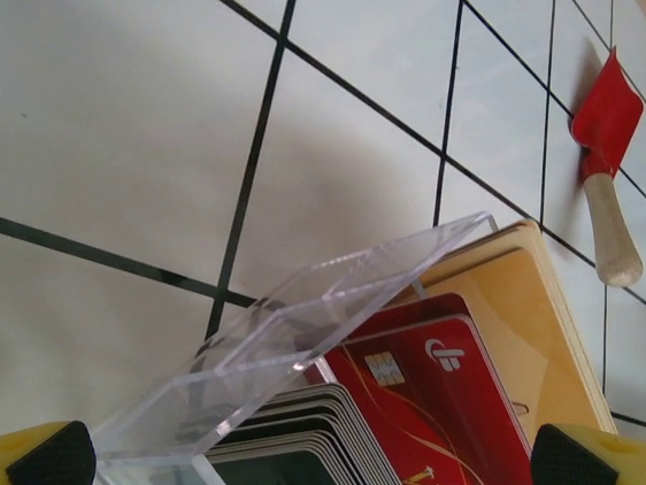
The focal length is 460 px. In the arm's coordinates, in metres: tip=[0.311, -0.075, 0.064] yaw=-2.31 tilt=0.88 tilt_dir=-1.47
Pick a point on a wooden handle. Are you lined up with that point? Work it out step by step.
Wooden handle: pixel (618, 259)
Spot straight below the gripper: (292, 438)
Gap right in the picture ~ 0.233 m
Gap up in the picture ~ 0.069 m
Picture right, in the arm's axes = (cos(yaw), sin(yaw)) = (cos(-2.31), sin(-2.31)) = (-0.674, -0.739)
Picture up, in the arm's axes = (-sin(yaw), cos(yaw)) = (0.739, -0.674)
Move = gap right * picture right + gap up * picture up = 0.233 * (-0.674, -0.739) + 0.069 * (0.739, -0.674) = (-0.106, -0.219) m
Target = tip + move = (0.311, -0.075) + (-0.106, -0.219) = (0.205, -0.294) m
Length of the move = sqrt((-0.106)**2 + (-0.219)**2) = 0.243 m
Lined up (within 0.02 m)? 0.243 >= 0.02, so no
